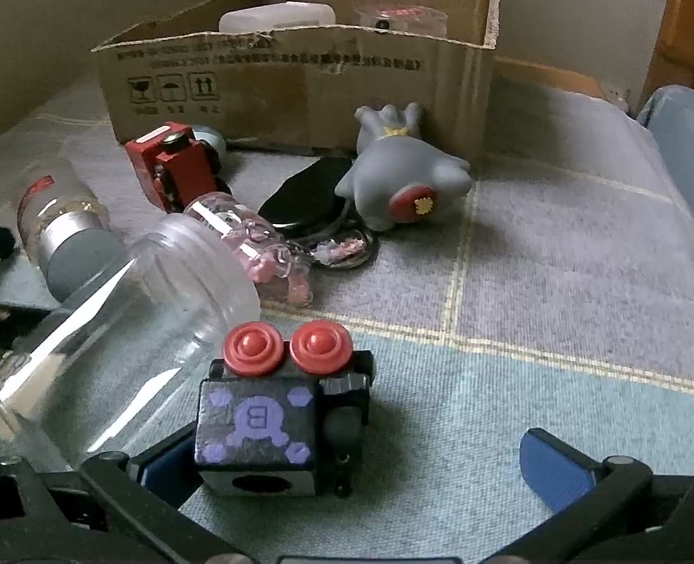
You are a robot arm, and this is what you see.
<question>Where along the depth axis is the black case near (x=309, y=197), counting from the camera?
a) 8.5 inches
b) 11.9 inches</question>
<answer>a</answer>
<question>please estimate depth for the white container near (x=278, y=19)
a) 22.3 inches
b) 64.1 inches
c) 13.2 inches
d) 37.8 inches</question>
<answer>c</answer>
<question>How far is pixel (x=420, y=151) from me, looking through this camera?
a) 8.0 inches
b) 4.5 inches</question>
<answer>a</answer>
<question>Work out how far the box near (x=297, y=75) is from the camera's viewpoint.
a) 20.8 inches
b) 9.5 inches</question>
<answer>b</answer>
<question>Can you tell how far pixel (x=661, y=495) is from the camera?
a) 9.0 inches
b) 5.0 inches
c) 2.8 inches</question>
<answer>c</answer>
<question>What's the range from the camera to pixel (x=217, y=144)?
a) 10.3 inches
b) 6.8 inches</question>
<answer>a</answer>
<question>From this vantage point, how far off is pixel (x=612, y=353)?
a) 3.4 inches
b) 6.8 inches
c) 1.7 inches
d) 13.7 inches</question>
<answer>b</answer>
